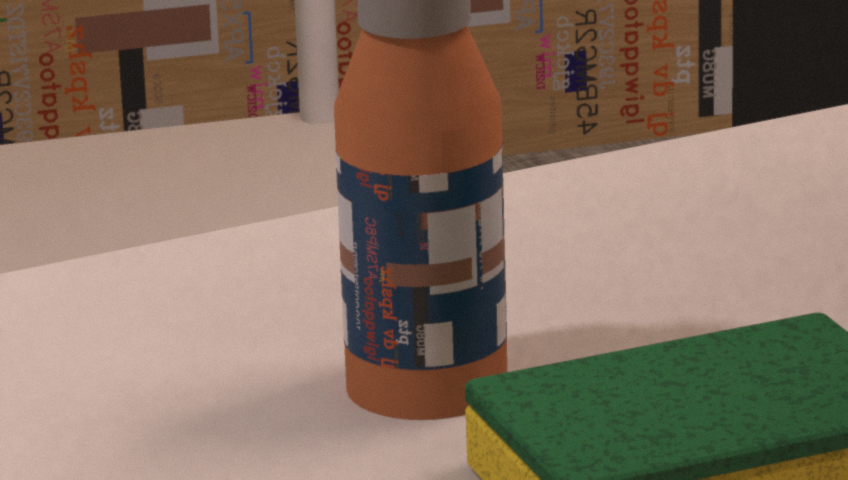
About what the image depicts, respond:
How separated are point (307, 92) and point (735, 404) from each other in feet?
5.093

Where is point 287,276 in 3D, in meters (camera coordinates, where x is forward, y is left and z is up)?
(1.028, 0.041, -0.011)

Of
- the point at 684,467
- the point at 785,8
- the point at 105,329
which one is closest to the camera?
the point at 684,467

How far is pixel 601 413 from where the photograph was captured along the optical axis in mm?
875

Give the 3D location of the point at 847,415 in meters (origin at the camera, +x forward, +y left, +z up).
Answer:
(0.869, -0.107, -0.044)

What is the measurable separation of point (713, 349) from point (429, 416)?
0.081m

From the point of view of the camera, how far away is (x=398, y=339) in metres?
0.925

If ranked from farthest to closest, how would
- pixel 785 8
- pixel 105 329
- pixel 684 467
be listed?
pixel 785 8 > pixel 105 329 > pixel 684 467

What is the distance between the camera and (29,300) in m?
1.018

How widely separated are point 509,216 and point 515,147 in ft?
8.413

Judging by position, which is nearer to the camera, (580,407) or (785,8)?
(580,407)

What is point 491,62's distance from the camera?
358.6 cm

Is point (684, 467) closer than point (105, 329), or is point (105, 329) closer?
point (684, 467)

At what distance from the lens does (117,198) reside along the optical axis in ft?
7.553

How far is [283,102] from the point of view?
3.550 metres

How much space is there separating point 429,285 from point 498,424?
0.058 meters

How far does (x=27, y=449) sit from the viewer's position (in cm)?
92.4

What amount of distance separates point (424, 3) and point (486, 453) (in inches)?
4.65

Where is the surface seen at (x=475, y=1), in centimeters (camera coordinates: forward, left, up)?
(355.7, -5.3, 24.7)

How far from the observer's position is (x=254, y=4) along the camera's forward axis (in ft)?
11.495

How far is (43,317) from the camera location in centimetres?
100.6

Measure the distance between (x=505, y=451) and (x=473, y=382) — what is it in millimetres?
28
